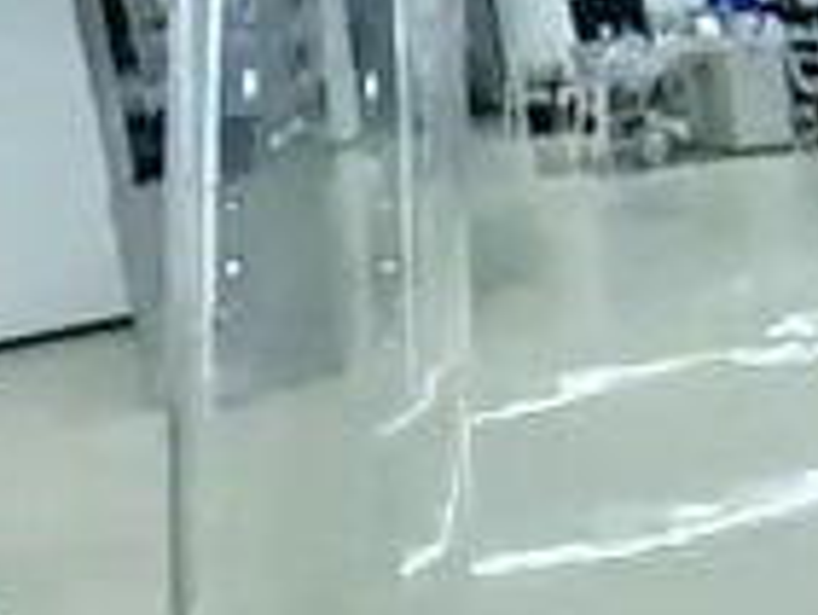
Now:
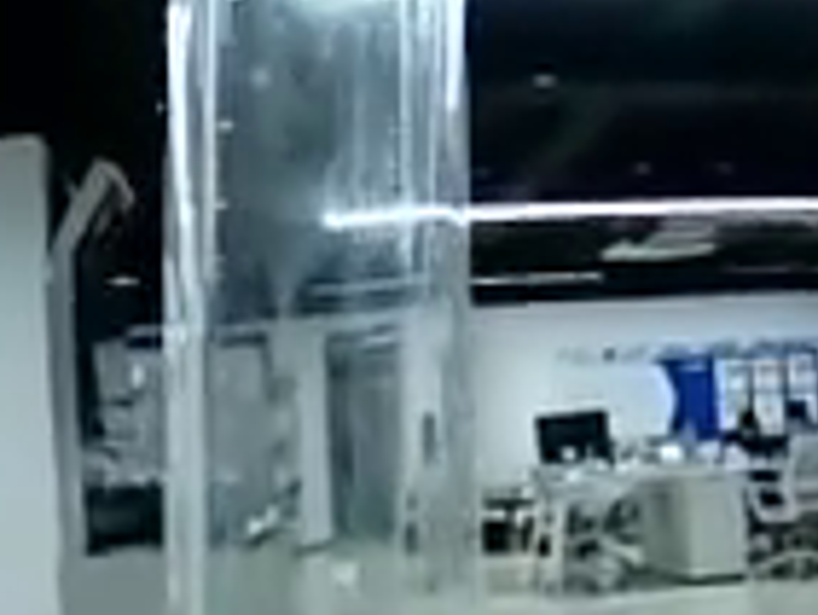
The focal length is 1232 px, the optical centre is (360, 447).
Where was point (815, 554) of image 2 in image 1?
out of view
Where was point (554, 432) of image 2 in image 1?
[588, 10]
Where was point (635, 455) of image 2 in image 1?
[673, 29]
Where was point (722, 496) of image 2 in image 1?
[763, 67]
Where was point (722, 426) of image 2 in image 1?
out of view
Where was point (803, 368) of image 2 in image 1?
out of view
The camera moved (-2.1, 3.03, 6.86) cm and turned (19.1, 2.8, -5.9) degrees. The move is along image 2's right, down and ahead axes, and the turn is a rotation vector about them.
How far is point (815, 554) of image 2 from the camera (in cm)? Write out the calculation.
In image 1: out of view, so can't triangulate
Depth by eye ~ 576.8 cm
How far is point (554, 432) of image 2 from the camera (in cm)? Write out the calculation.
In image 1: (588, 10)
Lens distortion: too large to triangulate
Depth by eye ~ 560.6 cm
